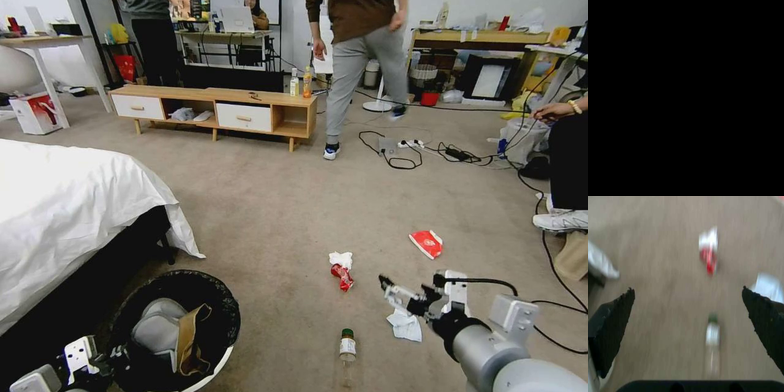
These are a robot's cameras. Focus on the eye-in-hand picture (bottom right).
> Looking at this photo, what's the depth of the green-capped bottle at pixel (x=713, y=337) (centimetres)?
Roughly 50.6 cm.
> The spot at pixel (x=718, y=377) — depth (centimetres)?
Approximately 49.0 cm.
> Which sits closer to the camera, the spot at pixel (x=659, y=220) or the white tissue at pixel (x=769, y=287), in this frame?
The white tissue at pixel (x=769, y=287).
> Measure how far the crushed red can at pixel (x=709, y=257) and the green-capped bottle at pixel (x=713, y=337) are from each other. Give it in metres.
Approximately 0.295 m.
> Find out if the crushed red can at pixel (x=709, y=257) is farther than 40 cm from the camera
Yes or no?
yes
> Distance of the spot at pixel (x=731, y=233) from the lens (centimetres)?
Approximately 73.4 cm.
